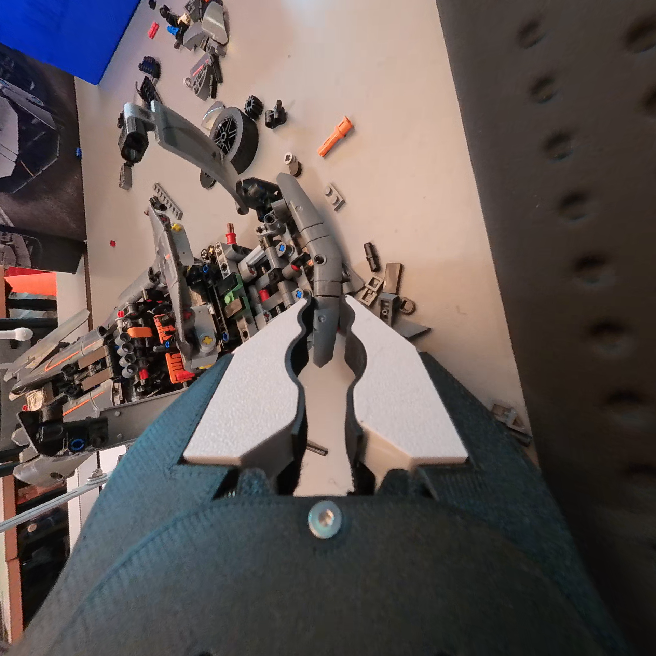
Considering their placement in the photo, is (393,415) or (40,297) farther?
(40,297)

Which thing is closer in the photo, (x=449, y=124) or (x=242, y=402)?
(x=242, y=402)

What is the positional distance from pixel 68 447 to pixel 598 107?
0.246 meters

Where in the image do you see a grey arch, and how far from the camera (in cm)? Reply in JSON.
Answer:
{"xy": [186, 142], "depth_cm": 12.6}

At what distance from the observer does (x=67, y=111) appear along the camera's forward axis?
0.424 meters

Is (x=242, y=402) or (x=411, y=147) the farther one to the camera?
(x=411, y=147)

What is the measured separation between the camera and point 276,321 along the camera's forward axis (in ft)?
0.365

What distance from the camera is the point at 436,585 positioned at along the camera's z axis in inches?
1.65

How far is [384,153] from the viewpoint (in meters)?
0.149

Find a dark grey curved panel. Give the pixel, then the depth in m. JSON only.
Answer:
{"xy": [321, 333], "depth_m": 0.148}

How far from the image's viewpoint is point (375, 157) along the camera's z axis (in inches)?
5.98

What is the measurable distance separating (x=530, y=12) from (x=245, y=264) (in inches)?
6.49

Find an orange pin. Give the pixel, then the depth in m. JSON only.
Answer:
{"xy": [335, 136], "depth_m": 0.160}

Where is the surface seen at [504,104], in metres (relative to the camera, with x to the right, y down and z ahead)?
(0.067, -0.084, 0.104)

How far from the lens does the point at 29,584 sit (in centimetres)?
121.5

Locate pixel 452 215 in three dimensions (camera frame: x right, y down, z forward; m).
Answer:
(0.059, -0.053, 0.130)

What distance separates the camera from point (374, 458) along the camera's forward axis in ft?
0.227

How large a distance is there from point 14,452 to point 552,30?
4.632 ft

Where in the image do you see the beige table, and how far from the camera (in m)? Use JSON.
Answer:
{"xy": [372, 89], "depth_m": 0.152}

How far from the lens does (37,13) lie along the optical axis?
296 mm
